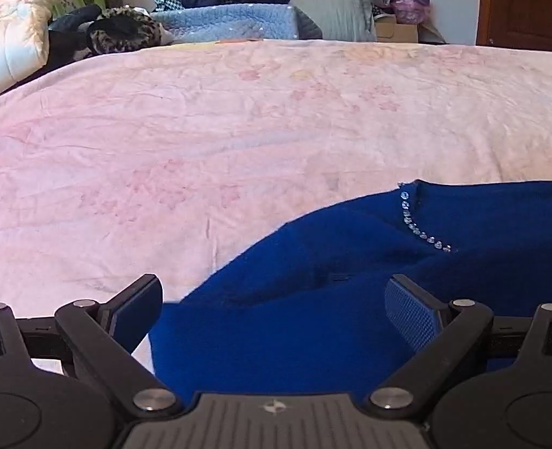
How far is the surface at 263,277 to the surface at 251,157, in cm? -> 14.6
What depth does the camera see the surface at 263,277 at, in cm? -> 23.8
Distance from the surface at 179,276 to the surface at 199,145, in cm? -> 16.0
